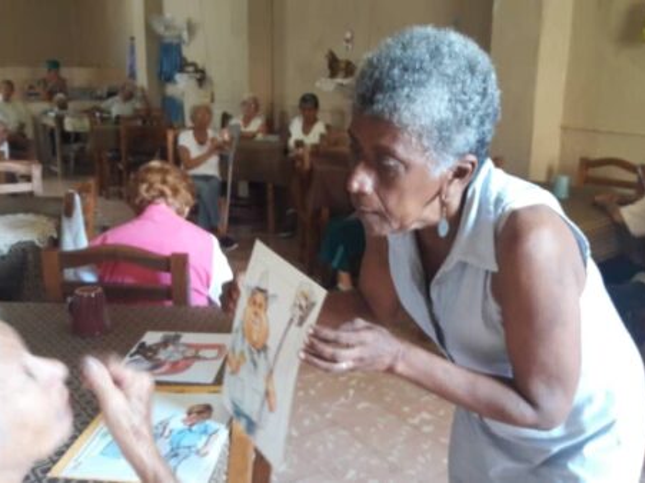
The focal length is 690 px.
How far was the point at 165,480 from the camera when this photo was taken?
92 centimetres

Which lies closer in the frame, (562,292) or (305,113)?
(562,292)

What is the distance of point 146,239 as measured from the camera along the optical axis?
87.6 inches

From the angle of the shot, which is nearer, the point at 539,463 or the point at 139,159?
the point at 539,463

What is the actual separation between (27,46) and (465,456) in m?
12.5

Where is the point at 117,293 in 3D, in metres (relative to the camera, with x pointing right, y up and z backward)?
(-0.59, -0.15, -1.99)

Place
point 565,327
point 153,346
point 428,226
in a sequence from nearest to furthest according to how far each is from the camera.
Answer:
point 565,327
point 428,226
point 153,346

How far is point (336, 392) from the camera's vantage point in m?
3.00

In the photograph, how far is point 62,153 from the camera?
8.74 meters

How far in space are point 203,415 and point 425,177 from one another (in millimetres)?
659

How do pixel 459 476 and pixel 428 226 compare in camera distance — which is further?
pixel 459 476

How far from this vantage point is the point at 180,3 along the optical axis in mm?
8705

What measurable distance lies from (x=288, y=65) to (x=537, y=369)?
6.74 metres

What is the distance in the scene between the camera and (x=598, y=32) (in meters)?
4.17

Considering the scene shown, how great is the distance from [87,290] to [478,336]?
104 cm

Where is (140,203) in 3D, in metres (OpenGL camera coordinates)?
(-0.68, 0.14, -2.59)

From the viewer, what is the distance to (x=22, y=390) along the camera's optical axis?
2.72ft

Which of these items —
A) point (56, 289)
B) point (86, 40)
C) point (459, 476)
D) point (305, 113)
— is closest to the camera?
point (459, 476)

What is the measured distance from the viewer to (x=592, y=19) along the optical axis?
418 cm

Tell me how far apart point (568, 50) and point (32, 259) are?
11.1ft

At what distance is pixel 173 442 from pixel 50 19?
41.0 ft

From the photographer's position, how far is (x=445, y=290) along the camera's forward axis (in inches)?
40.3

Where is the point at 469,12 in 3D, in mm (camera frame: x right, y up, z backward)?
(1119, 1743, -5252)
